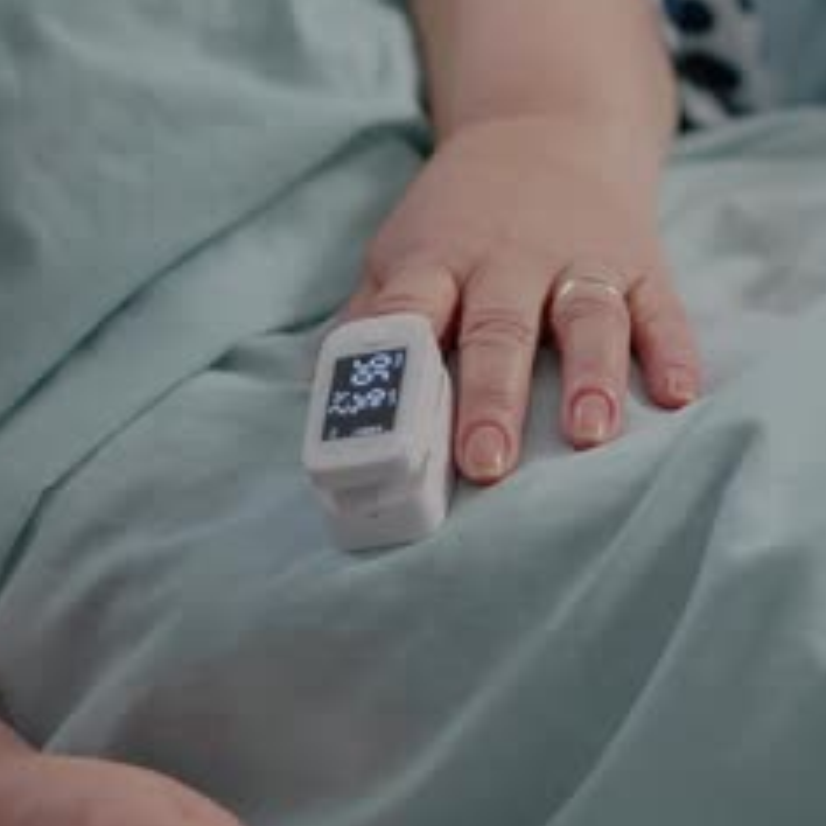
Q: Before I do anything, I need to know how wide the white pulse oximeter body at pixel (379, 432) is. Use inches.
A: Approximately 1.4in.
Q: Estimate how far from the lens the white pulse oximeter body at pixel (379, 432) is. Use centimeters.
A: Approximately 77.7cm.
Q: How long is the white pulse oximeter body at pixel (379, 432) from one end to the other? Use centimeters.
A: Approximately 5.8cm.
